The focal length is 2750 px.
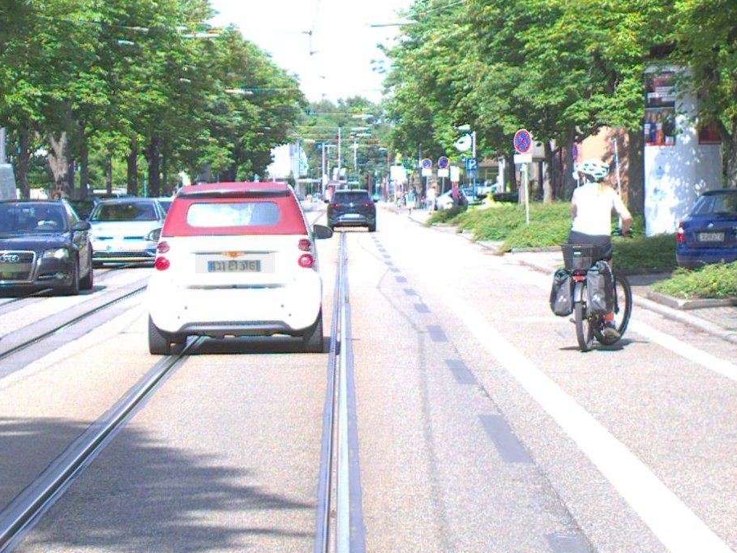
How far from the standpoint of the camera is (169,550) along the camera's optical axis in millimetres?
11504

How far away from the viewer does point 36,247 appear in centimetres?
3910

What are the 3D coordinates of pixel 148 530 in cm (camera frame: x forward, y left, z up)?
(1219, 98, -112)

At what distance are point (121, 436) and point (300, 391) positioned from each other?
357cm

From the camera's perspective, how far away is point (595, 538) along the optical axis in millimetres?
12146

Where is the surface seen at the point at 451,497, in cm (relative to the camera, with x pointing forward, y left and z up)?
(1353, -41, -108)

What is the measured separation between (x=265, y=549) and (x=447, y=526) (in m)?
1.16

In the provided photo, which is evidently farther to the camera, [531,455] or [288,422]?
[288,422]

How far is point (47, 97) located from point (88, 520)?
68.0 m

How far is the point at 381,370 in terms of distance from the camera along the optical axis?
876 inches

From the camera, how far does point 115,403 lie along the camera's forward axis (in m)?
19.2

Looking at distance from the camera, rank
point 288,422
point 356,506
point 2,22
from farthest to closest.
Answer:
point 2,22
point 288,422
point 356,506

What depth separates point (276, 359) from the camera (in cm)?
2358

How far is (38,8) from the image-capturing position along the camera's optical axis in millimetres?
62468

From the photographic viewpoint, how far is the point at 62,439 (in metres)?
16.4

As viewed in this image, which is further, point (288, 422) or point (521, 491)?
point (288, 422)

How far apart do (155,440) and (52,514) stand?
3505 mm

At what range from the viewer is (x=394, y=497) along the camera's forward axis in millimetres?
13457

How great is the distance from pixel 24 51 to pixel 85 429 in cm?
5137

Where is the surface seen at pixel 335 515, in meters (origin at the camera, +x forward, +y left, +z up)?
(12.83, 0.15, -1.11)

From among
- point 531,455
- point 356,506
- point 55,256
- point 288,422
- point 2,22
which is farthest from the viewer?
point 2,22

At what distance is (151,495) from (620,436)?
4.02 meters
